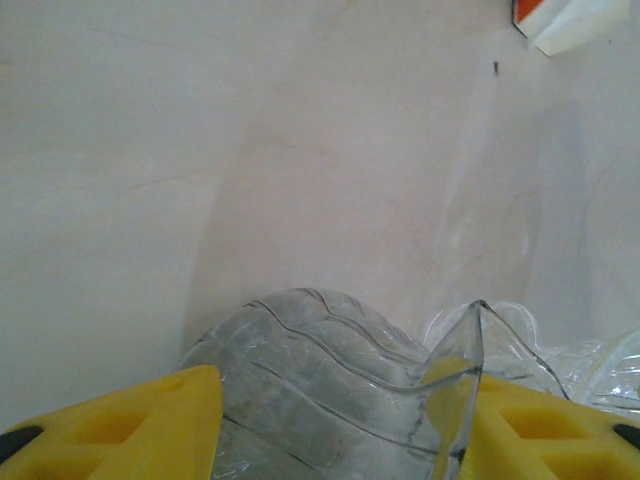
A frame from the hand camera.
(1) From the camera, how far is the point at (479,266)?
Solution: 0.232 m
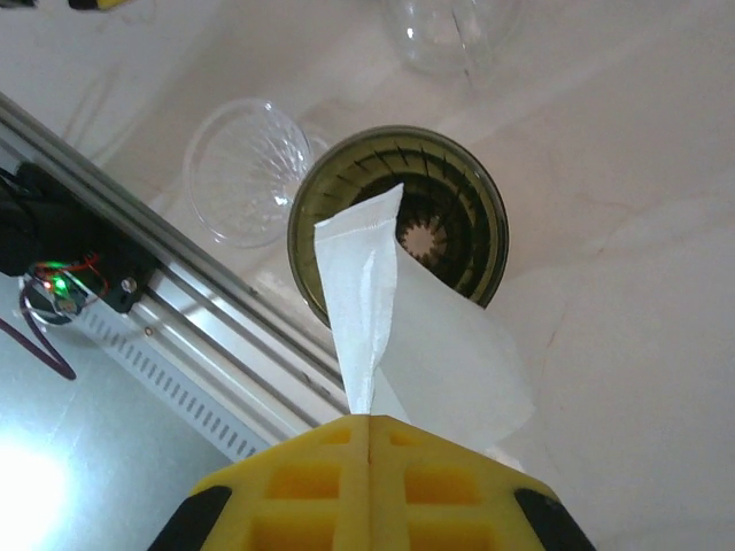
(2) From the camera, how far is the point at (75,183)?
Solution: 0.470 m
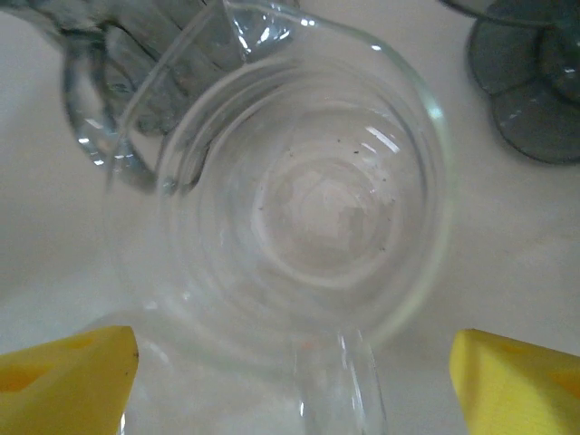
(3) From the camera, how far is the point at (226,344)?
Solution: 0.178 m
